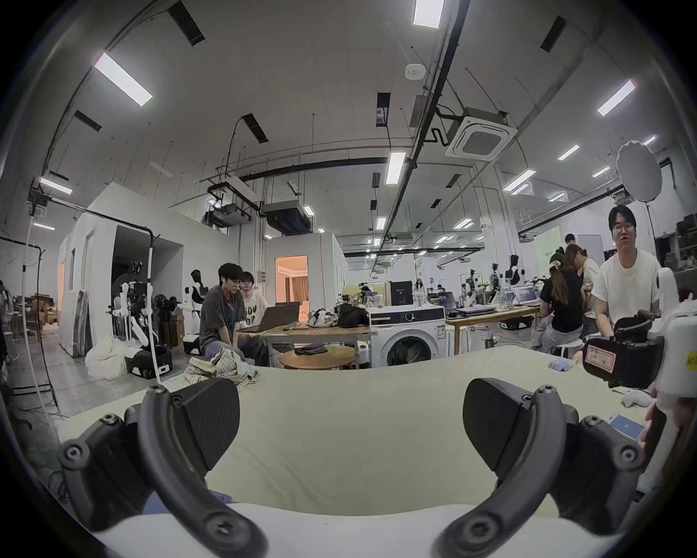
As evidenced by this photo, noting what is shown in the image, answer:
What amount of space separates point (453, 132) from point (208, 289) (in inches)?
200.62

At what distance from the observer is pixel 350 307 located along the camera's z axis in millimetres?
1625

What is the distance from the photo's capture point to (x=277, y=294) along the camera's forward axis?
6388 millimetres

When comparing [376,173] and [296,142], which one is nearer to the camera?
[296,142]

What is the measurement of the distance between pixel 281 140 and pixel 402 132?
3287 millimetres

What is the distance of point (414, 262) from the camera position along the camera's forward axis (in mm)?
8326

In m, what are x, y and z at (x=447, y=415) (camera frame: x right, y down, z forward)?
(0.312, 0.427, 0.514)

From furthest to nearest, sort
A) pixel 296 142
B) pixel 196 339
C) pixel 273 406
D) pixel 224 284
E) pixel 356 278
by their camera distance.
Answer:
pixel 356 278 > pixel 296 142 > pixel 196 339 > pixel 224 284 > pixel 273 406

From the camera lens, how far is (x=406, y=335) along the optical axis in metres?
1.449

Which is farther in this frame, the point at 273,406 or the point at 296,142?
the point at 296,142

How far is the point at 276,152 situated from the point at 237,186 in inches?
87.65

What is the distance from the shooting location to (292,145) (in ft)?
16.068

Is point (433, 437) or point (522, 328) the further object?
point (522, 328)

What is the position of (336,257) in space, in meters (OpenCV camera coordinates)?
(-0.435, -0.775, 7.117)

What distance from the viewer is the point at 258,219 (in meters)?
6.092

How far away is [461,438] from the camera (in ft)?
1.262

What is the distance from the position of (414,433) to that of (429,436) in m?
0.046

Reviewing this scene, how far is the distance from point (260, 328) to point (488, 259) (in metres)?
6.962

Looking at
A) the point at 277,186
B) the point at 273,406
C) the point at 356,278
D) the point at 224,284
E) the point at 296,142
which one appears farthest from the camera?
the point at 356,278

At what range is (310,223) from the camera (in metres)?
6.703

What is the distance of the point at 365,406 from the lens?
0.651 meters

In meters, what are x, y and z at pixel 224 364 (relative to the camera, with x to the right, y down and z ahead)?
(-0.555, 0.379, 0.768)

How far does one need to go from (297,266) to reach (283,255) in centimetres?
59.0
